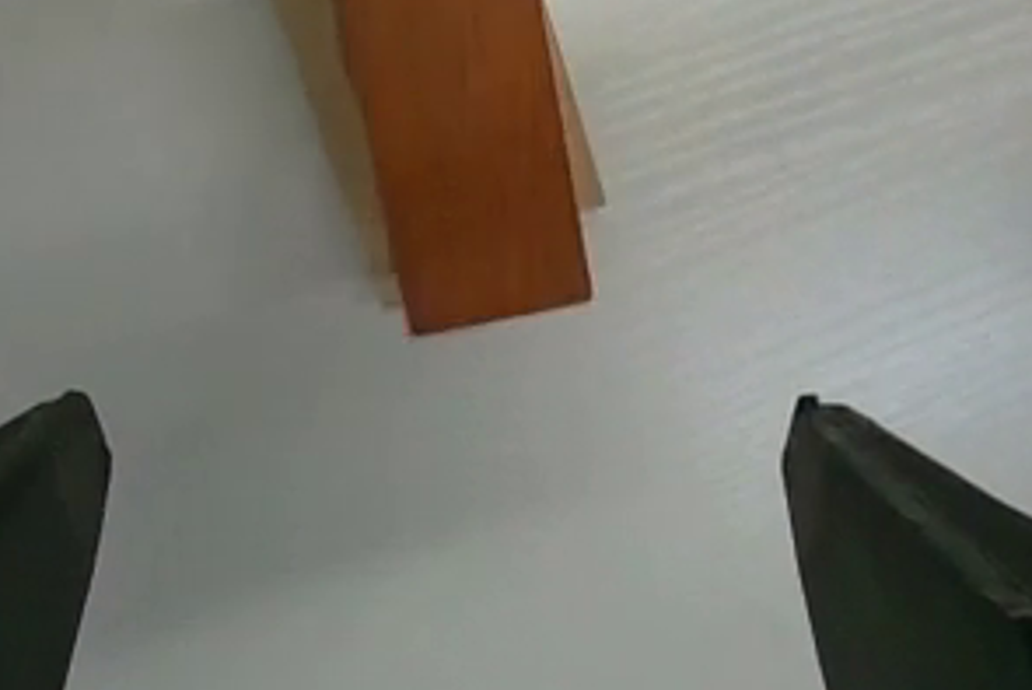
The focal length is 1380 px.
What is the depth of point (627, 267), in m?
0.30
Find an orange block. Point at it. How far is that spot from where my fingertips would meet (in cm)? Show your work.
Where the fingertips would meet: at (437, 432), depth ≈ 14.9 cm
Orange block: at (442, 29), depth ≈ 21.3 cm
Forward = object depth − fingertip depth = 21.3 − 14.9 = 6.4 cm
Right of the fingertips ≈ -0.2 cm
Down from the fingertips ≈ -5.4 cm
Distance = √(forward² + right² + down²) = √(6.4² + (-0.2)² + (-5.4)²) = 8.4 cm
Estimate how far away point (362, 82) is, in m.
0.21
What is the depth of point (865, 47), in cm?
28.9
